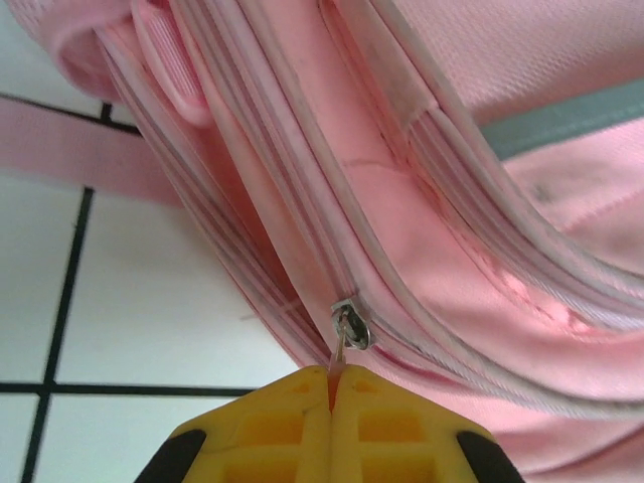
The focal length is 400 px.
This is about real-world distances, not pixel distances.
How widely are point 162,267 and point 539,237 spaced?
130 millimetres

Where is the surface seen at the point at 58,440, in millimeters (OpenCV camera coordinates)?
(-89, 67, 135)

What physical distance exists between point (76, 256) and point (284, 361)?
0.090m

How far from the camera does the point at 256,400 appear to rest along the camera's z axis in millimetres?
74

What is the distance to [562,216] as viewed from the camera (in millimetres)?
118

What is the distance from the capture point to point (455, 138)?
0.288 feet

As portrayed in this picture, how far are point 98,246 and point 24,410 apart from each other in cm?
6.0

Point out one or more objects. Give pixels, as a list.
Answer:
- metal slider (350, 329)

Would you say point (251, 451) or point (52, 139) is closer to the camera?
point (251, 451)

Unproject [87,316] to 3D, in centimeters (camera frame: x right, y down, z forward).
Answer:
(-8.5, 2.6, 14.4)

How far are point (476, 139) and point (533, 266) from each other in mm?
35

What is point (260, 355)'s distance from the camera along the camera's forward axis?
0.165 meters

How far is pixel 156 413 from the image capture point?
14.7 centimetres

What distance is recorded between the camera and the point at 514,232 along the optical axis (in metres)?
0.094

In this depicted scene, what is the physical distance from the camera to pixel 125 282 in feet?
0.492

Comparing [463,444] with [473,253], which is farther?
[473,253]

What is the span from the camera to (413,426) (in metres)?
0.069

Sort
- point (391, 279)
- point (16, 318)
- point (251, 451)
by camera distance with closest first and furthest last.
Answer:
point (251, 451) → point (391, 279) → point (16, 318)
